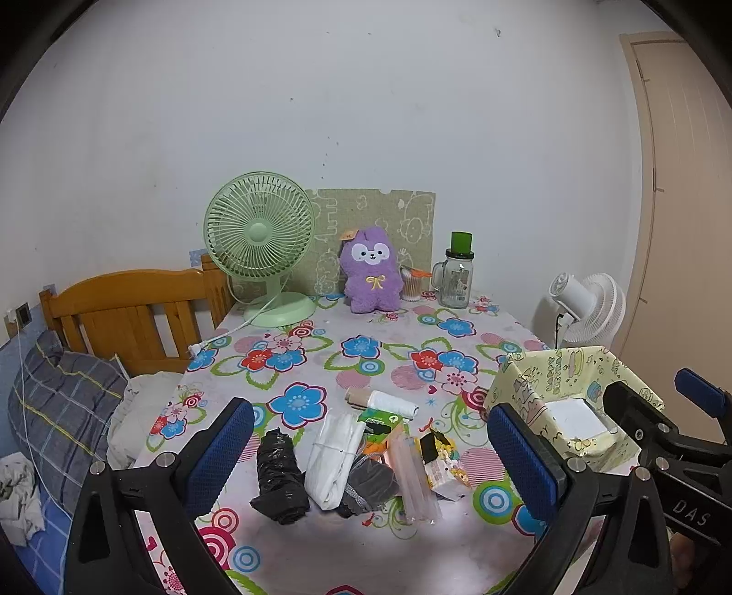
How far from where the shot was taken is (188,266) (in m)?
0.670

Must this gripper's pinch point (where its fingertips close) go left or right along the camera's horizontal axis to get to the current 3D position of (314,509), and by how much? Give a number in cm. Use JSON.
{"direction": "left", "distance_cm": 5.4}

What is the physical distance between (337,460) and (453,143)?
778mm

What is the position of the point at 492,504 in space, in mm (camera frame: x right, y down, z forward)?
(127, 189, 223)

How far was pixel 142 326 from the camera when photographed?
2.219 feet

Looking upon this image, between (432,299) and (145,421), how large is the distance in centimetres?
74.1

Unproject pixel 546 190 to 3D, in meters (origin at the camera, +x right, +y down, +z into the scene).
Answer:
(0.575, -0.422, 0.712)

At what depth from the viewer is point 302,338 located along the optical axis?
1.787 feet

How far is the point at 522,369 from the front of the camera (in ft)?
1.019

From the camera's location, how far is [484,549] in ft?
0.585

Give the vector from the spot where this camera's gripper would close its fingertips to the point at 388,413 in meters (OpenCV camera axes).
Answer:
(0.023, 0.075, 0.188)

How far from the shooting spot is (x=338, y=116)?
0.576 m

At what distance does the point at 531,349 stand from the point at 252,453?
1.728 ft

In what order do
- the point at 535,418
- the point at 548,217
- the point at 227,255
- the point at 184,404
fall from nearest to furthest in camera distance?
the point at 535,418
the point at 184,404
the point at 227,255
the point at 548,217

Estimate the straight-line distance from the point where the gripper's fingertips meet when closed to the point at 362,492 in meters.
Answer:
0.147

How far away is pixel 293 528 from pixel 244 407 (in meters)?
0.194

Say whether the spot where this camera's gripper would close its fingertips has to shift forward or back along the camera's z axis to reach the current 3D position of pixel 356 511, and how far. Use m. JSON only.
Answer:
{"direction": "forward", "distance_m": 0.080}

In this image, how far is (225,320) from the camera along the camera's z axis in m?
0.608

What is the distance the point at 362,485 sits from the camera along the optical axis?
223 mm

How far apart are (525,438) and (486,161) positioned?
0.818m

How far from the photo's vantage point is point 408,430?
0.330 meters

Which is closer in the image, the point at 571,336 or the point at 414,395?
the point at 414,395

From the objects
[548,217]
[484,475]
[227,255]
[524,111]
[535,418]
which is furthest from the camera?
[548,217]

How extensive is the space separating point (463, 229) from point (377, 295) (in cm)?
34.2

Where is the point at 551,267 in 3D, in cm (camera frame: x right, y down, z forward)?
(64.3, -18.7, 83.2)

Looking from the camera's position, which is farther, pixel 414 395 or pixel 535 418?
pixel 414 395

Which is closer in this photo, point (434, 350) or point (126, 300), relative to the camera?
point (434, 350)
